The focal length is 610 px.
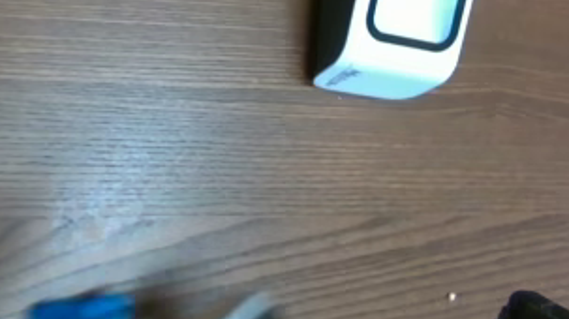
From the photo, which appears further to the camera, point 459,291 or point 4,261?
point 459,291

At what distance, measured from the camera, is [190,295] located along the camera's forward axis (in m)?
0.414

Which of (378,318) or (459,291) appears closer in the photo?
(378,318)

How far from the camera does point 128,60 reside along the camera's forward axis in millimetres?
407

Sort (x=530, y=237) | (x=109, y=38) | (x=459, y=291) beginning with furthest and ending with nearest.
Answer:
(x=530, y=237) > (x=459, y=291) > (x=109, y=38)

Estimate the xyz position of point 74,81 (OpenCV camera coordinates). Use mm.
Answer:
(-140, -52, 389)

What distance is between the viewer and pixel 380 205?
0.487m

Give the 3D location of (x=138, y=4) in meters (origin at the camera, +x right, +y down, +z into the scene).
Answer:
(-0.102, -0.109, 0.413)

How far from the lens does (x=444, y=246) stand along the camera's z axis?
20.06 inches

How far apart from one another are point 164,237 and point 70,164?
8.0 cm

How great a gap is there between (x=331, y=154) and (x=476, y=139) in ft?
0.442

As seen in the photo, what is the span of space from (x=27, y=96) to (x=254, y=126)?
16.2 centimetres

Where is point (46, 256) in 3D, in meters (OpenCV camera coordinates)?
(-0.151, 0.062, 0.373)

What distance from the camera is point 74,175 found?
0.384 m

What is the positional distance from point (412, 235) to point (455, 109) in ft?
0.364

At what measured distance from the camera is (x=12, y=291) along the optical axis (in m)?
0.362

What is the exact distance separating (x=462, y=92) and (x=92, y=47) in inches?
12.02

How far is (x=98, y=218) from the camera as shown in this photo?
0.390m

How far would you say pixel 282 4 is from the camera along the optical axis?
46.4cm

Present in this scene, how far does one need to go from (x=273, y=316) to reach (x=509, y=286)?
207 millimetres

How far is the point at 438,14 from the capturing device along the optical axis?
0.432 meters

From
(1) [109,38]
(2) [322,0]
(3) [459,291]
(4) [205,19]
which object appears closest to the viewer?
(1) [109,38]

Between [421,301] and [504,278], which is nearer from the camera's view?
[421,301]
